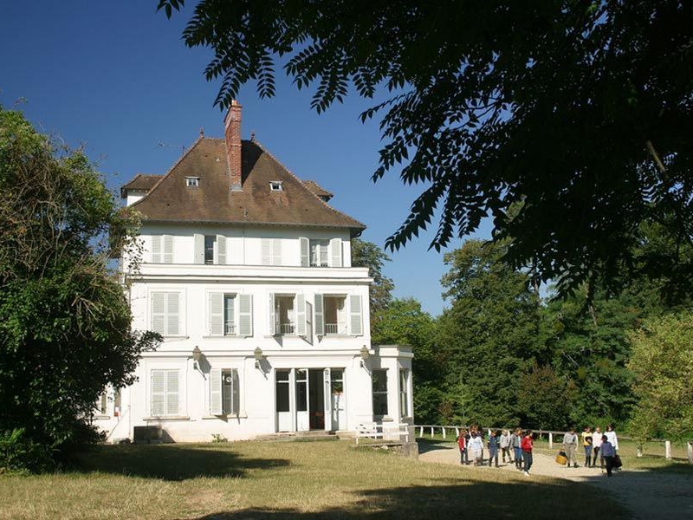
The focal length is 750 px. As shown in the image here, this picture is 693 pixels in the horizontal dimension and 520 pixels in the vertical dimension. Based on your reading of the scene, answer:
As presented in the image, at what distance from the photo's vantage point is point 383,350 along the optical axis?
116 ft

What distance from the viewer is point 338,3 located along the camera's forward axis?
20.0 ft

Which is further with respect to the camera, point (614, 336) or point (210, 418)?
point (614, 336)

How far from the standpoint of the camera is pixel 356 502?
44.0 ft

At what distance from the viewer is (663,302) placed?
28.3 feet

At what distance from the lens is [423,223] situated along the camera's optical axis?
21.8ft

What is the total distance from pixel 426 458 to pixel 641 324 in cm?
2039

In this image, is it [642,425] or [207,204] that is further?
[207,204]

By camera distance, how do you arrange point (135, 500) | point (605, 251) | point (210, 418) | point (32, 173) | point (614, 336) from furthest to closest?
point (614, 336), point (210, 418), point (32, 173), point (135, 500), point (605, 251)

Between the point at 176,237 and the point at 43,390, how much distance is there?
19.6 meters

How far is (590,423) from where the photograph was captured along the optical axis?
4625 centimetres

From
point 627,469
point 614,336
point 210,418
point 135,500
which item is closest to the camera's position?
point 135,500

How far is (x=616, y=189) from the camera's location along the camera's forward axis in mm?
6135

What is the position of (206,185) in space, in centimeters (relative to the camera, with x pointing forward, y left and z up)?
(3713, 692, 371)

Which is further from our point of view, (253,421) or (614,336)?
(614,336)

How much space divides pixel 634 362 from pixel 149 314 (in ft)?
67.8

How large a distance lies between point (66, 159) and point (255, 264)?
62.7ft

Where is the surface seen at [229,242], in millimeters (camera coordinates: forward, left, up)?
(35591, 5566, 842)

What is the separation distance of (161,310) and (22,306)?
18.0 m

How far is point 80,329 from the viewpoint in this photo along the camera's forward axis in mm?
15386

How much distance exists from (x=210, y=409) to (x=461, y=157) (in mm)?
27555

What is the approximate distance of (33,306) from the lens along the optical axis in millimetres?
15252

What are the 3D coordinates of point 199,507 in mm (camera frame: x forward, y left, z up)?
(12449, 2437, -4104)
